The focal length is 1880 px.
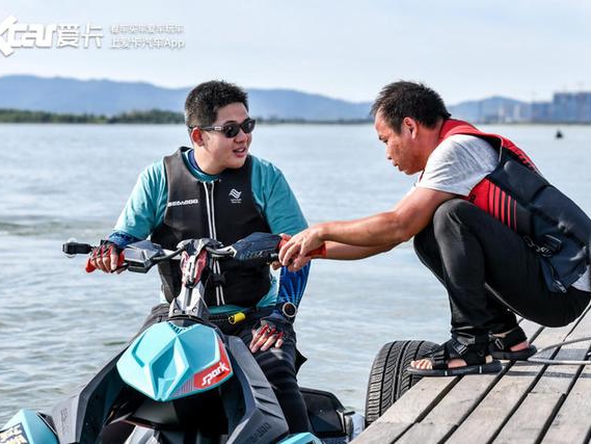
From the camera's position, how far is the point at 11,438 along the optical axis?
698 cm

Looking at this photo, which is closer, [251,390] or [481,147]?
[251,390]

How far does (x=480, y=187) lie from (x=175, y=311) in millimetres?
1981

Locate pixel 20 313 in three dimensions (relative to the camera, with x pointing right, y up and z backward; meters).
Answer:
(-2.90, -0.96, -19.84)

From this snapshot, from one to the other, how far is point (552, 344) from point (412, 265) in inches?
650

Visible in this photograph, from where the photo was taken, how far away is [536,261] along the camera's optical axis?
29.1 feet

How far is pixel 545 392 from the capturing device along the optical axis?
871 centimetres

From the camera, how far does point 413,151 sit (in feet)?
29.9

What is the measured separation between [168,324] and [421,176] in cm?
234

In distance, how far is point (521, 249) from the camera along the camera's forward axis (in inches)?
345

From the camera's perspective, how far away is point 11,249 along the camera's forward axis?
1139 inches

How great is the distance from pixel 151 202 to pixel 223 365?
7.70ft

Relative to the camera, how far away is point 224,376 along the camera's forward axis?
6.89m

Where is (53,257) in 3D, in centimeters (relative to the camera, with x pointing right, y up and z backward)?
(-355, -52, -2759)

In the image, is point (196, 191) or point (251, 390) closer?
point (251, 390)

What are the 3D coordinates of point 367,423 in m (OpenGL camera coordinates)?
(0.37, -1.05, -9.79)

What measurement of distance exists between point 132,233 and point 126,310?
38.1 ft

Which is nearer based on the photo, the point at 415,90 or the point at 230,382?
the point at 230,382

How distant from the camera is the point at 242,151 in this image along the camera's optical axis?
9.00m

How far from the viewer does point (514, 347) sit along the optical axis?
31.5 ft

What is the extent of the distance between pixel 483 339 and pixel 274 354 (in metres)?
1.53
